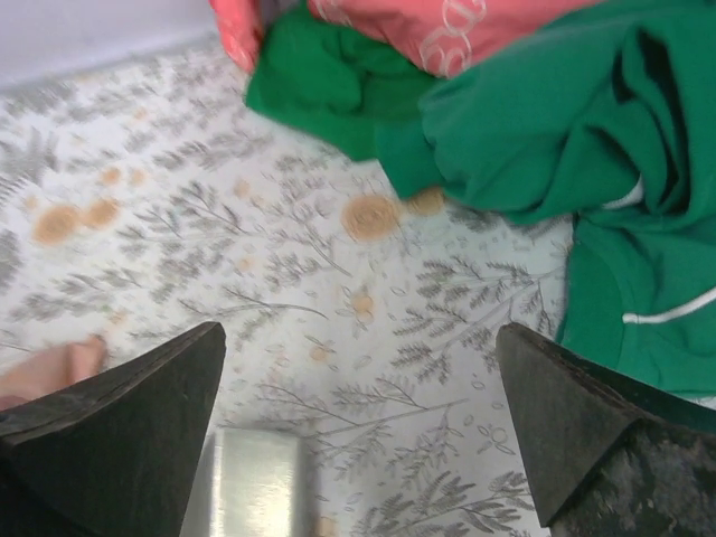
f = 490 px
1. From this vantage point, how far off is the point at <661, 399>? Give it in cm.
Roughly 8.5 cm.
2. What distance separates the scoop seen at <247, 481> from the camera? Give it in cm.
Roughly 24.8 cm.
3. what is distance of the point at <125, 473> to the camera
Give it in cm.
Roughly 8.9 cm.
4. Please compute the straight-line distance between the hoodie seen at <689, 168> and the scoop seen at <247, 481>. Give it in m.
Roughly 0.267 m.
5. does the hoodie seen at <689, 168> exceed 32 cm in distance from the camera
No.
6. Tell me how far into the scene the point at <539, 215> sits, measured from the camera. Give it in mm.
Roughly 277 mm.
